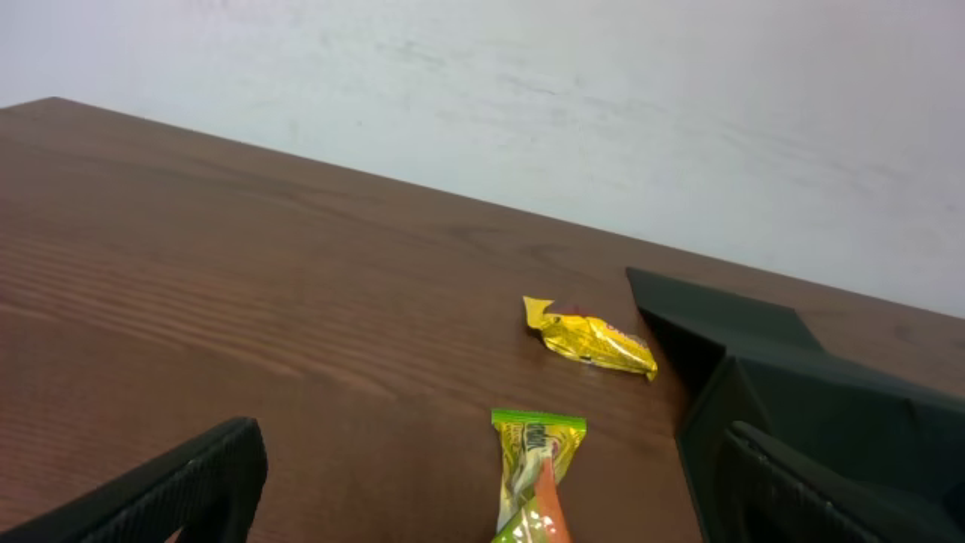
How much reach is still needed along the approach axis to get level with the green packet @ [540, 436], in inches?
5.3 inches.
Please estimate how far the small yellow-green packet @ [581, 337] lies ahead of the gripper tips along its pointing axis. I need it in inches.
10.2 inches.
Is the small yellow-green packet @ [581, 337] positioned to the left or right of the gripper in this frame?
Right.
